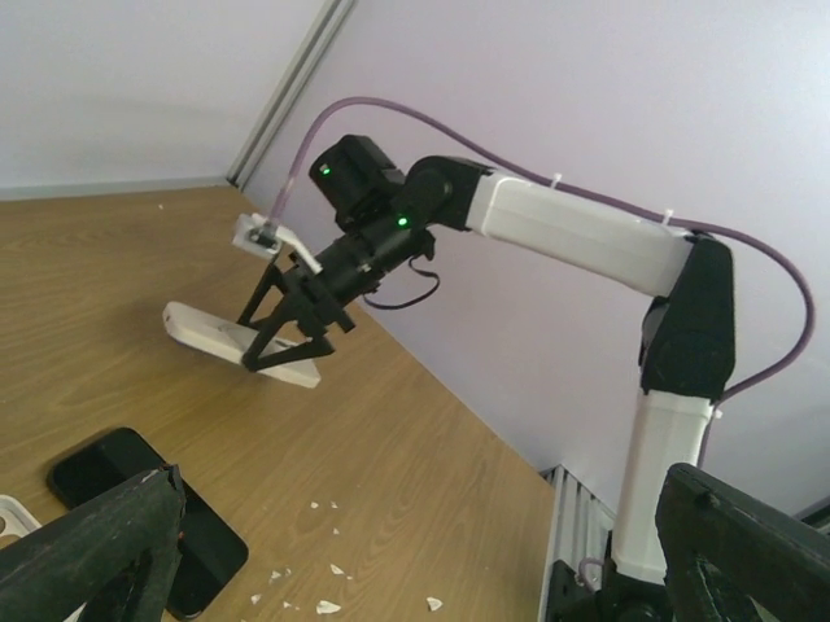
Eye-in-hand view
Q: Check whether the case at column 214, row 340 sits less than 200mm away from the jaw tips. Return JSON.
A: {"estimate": false}
